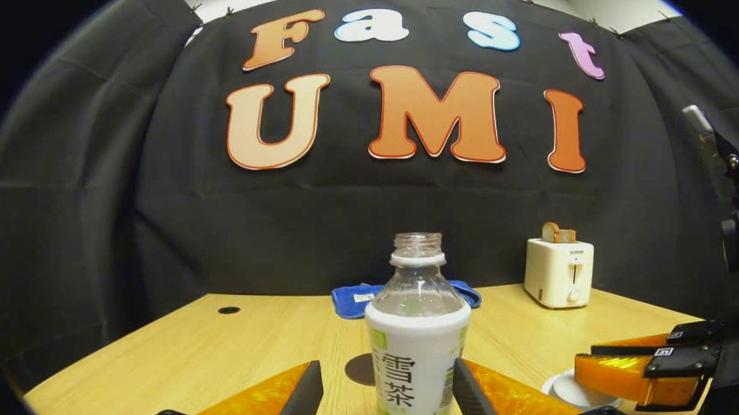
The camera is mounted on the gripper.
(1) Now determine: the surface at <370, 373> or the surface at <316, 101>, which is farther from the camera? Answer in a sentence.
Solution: When the surface at <370, 373> and the surface at <316, 101> are compared by camera distance, the farther is the surface at <316, 101>.
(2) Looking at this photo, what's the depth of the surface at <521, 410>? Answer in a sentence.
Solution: The camera is separated from the surface at <521, 410> by 6.7 centimetres.
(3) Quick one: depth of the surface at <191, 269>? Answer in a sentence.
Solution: In this image, the depth of the surface at <191, 269> is roughly 67.2 centimetres.
